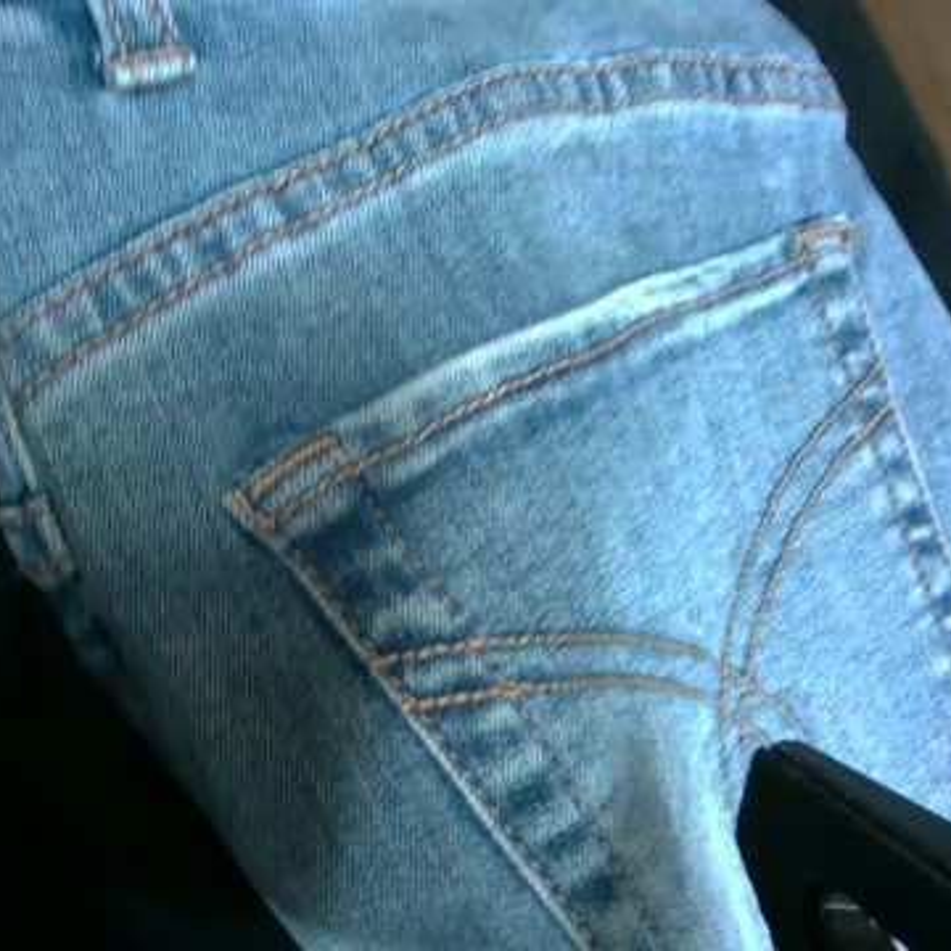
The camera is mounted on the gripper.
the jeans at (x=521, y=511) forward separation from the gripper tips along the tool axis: 0.045 m
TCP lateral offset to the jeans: 0.026 m right
